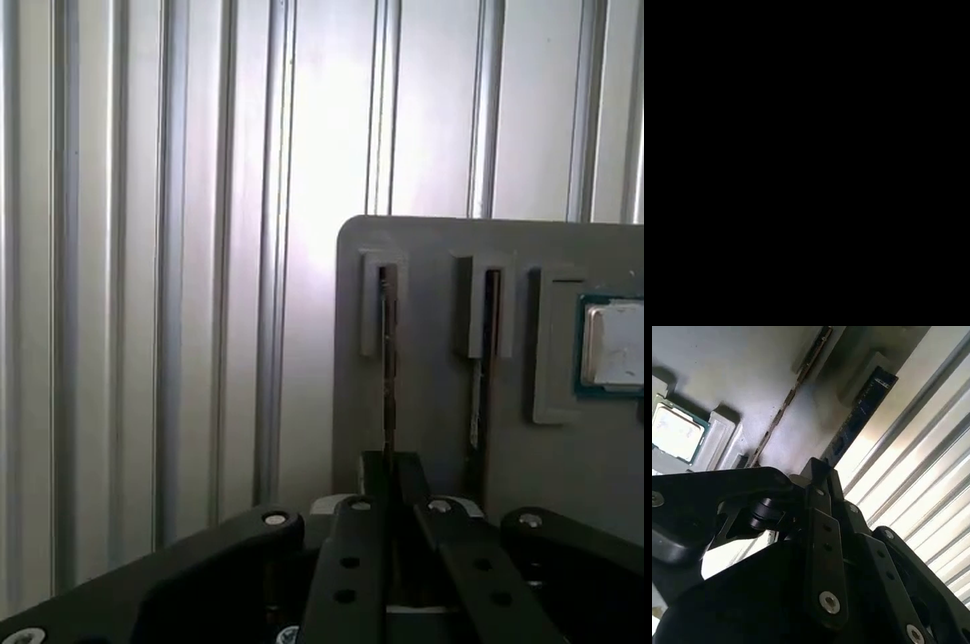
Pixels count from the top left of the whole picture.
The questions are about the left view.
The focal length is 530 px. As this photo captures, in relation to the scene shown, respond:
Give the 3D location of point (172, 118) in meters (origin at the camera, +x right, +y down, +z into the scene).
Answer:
(-0.056, -0.076, 0.201)

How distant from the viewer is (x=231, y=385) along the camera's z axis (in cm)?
20.8

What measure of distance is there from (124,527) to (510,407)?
0.16m

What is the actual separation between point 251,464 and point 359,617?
0.14 meters

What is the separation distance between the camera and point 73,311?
208mm

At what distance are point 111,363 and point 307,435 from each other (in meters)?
0.08

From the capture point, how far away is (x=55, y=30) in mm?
200

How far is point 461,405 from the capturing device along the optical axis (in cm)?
19.7

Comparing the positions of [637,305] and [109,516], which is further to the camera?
[109,516]

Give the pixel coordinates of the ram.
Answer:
(387, 342)

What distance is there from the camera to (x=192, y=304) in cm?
20.6

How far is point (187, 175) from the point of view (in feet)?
0.67

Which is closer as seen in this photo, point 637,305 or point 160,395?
point 637,305

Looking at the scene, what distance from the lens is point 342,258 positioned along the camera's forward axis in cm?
19.8

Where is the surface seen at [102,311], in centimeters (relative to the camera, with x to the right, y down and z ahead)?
(-8.4, -0.4, 20.7)

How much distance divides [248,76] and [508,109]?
0.10 m

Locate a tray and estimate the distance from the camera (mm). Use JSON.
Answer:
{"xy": [591, 470], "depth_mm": 199}

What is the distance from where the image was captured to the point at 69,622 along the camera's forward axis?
79 mm
